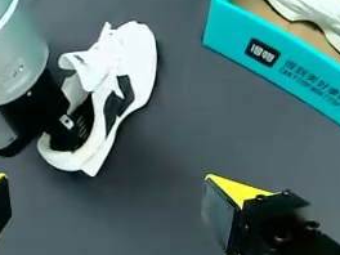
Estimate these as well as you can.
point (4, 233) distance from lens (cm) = 41.9
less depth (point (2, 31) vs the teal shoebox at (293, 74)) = point (2, 31)
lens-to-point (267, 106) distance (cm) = 48.2
